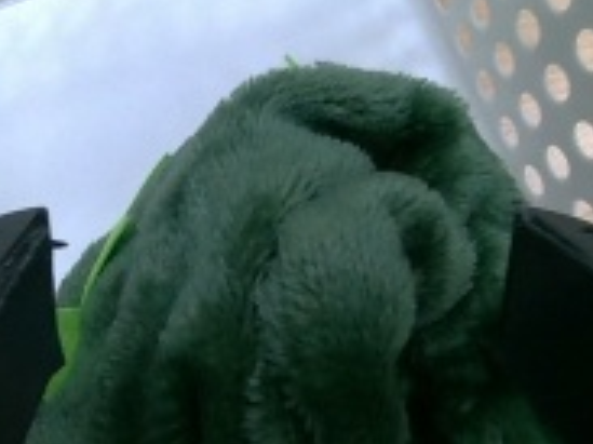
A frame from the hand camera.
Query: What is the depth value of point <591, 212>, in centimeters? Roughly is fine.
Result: 17
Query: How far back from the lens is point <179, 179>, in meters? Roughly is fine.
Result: 0.11
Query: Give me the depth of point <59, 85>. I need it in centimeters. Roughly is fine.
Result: 20
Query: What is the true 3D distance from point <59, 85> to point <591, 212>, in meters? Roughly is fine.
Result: 0.14
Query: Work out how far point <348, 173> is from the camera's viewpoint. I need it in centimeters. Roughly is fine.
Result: 11
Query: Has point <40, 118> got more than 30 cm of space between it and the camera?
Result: Nope
